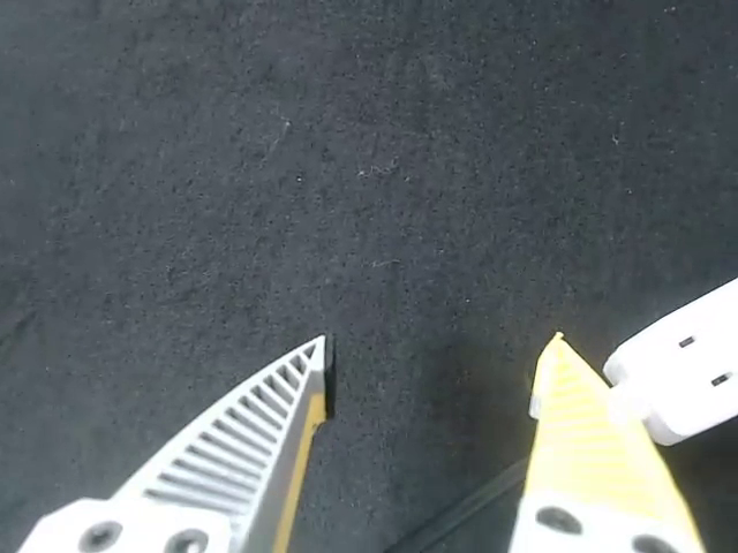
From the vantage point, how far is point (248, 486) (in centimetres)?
8.4

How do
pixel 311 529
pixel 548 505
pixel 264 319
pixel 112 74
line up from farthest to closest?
pixel 112 74 > pixel 264 319 > pixel 311 529 > pixel 548 505

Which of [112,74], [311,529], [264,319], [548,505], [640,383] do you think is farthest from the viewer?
[112,74]

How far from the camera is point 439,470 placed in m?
0.159

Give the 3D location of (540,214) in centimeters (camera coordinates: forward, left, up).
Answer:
(17.7, -6.2, 1.9)

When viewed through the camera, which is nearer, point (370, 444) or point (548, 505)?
point (548, 505)

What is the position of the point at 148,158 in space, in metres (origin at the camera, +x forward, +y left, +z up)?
(0.207, 0.082, 0.044)

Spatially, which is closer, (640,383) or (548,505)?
(548,505)

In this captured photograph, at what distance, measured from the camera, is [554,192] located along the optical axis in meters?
0.179

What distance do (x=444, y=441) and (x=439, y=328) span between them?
0.115 feet

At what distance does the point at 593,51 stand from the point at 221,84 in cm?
14.2

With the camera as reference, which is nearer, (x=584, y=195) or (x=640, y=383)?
(x=640, y=383)

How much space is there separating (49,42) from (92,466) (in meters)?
0.183

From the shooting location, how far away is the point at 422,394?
166mm

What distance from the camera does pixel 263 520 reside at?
0.270ft

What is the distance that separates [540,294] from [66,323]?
0.167m

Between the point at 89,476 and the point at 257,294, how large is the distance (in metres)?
0.081

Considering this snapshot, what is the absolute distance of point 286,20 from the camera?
21.6cm

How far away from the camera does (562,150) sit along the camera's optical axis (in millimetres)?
182

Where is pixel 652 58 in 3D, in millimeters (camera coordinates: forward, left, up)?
(187, -105, 76)

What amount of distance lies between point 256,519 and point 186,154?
6.27 inches

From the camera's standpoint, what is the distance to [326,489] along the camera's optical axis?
16.2cm

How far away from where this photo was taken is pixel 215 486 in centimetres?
8.4
